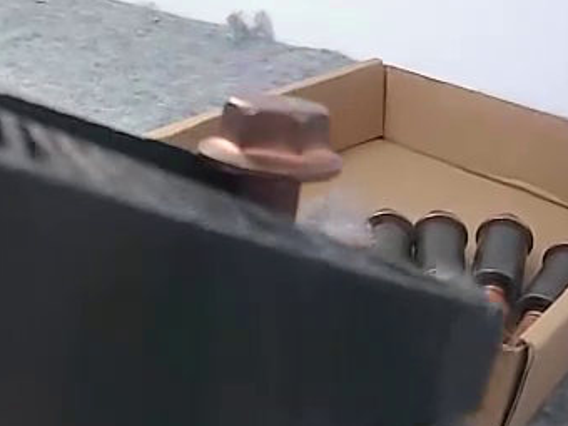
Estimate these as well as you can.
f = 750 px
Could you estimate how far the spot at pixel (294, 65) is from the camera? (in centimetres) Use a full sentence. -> The spot at pixel (294, 65) lies at roughly 45.9 cm from the camera.
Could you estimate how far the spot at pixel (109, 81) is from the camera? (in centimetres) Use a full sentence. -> The spot at pixel (109, 81) lies at roughly 42.0 cm from the camera.
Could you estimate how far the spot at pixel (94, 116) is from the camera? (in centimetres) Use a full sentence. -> The spot at pixel (94, 116) lies at roughly 37.8 cm from the camera.
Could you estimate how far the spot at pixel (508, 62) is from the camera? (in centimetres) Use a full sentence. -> The spot at pixel (508, 62) lies at roughly 42.5 cm from the camera.
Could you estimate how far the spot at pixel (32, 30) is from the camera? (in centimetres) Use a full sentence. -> The spot at pixel (32, 30) lies at roughly 49.1 cm from the camera.
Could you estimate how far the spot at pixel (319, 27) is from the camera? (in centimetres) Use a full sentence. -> The spot at pixel (319, 27) lies at roughly 48.5 cm from the camera.
